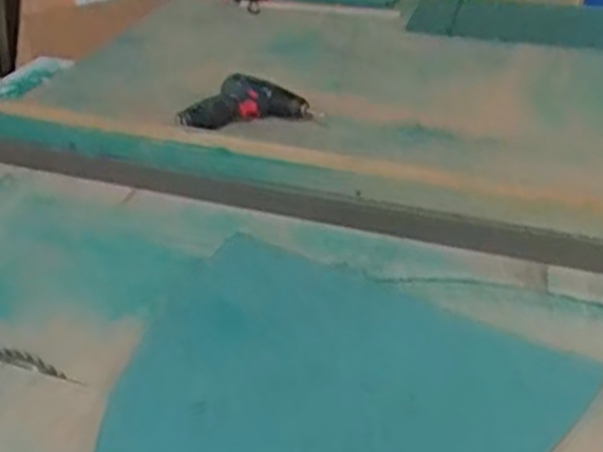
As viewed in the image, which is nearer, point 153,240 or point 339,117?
point 153,240

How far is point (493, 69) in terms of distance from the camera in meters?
1.553

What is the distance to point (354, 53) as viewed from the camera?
61.05 inches

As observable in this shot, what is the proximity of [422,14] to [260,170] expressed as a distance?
703 millimetres

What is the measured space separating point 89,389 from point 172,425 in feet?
0.357

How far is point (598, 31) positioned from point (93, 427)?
1265mm

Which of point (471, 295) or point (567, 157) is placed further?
point (567, 157)

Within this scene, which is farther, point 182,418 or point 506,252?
point 506,252

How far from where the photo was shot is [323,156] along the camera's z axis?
1.179 metres

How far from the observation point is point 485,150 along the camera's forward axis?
1.252 metres

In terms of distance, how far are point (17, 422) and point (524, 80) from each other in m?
1.071

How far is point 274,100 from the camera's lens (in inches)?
50.71

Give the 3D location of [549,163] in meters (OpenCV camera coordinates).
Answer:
(0.357, -0.091, 1.209)

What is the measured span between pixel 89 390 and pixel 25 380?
7.1cm

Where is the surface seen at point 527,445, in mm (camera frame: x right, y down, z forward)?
(207, 201, 767)

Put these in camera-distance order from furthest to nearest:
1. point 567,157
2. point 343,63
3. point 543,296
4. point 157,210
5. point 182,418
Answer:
point 343,63 → point 567,157 → point 157,210 → point 543,296 → point 182,418

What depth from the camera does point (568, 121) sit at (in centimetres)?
132.7

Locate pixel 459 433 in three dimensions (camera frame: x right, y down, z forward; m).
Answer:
(0.148, 0.194, 0.779)

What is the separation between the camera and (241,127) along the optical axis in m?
1.260

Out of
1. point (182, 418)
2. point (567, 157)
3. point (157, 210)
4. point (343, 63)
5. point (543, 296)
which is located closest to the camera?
point (182, 418)

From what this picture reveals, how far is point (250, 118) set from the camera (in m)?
1.273

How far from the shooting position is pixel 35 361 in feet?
2.821

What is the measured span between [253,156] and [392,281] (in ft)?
1.049
